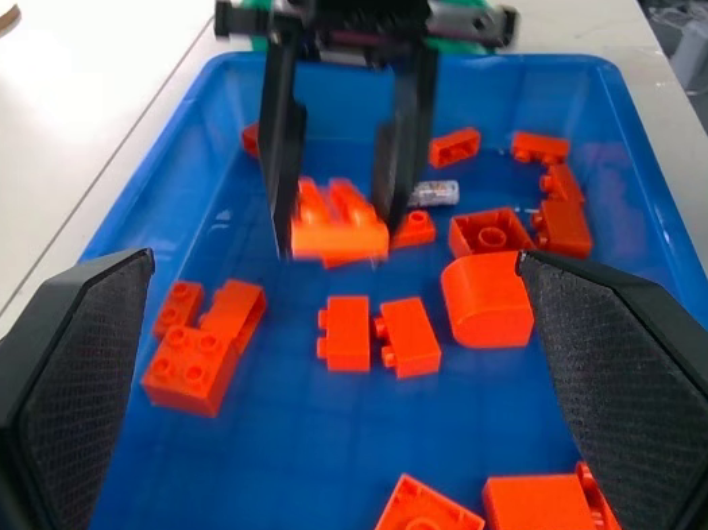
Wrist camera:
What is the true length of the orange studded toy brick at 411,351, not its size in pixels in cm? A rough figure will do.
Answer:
3 cm
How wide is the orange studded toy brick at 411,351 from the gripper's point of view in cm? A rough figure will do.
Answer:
2 cm
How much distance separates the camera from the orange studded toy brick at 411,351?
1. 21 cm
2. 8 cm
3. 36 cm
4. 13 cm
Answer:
1
